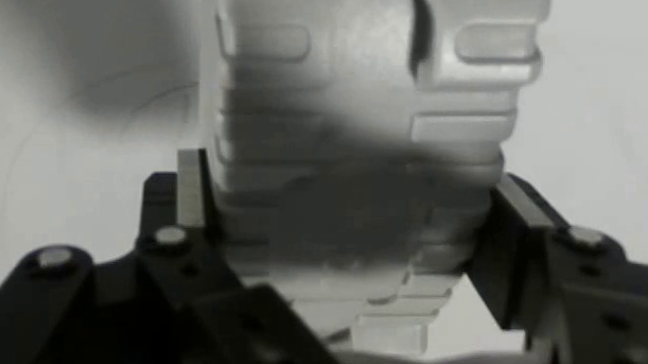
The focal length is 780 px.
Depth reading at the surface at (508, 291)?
Around 0.154 meters.
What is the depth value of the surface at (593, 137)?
Around 0.367 meters.
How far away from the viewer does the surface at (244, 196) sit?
Around 0.145 meters.
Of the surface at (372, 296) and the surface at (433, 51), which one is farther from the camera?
The surface at (372, 296).
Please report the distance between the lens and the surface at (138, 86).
Around 0.317 meters.
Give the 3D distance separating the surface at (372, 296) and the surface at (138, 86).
Around 0.186 meters.
